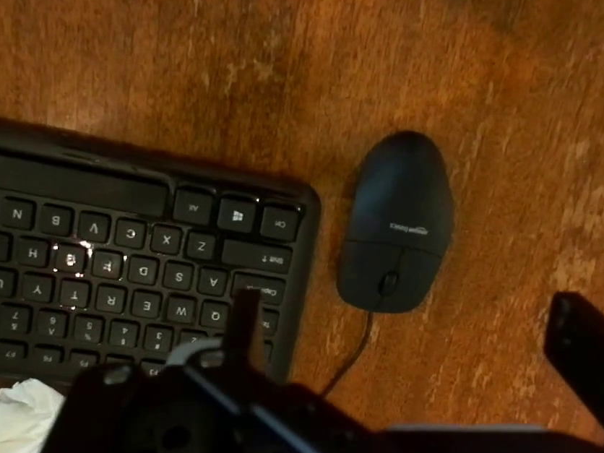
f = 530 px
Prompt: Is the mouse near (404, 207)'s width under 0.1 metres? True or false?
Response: True.

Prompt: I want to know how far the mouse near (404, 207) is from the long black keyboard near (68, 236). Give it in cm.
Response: 18 centimetres.

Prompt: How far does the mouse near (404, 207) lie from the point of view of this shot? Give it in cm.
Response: 29 centimetres.

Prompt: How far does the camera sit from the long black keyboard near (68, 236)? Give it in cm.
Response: 28 centimetres.

